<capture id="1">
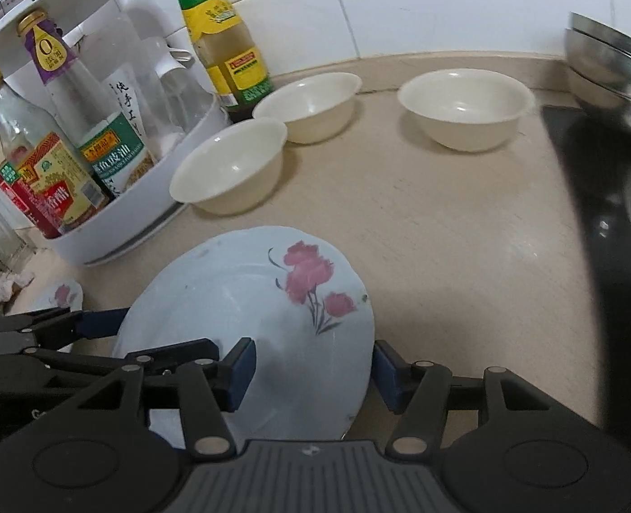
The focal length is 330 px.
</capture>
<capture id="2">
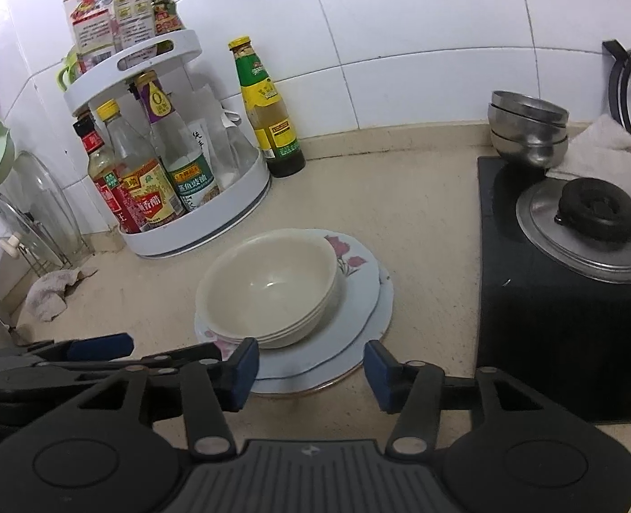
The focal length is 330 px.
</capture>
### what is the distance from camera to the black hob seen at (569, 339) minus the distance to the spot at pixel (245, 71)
-29.2 cm

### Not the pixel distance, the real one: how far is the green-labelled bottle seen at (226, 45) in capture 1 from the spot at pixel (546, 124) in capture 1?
34.3 cm

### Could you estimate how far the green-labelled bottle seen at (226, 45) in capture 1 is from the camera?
31.6 cm

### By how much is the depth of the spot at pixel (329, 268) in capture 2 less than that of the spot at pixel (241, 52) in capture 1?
8.0 cm

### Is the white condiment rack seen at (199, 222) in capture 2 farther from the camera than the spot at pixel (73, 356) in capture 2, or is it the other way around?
the white condiment rack seen at (199, 222) in capture 2

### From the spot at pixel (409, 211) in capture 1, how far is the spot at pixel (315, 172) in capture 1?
10.3 cm

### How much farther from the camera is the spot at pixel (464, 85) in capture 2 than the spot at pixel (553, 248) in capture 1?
28.2 cm

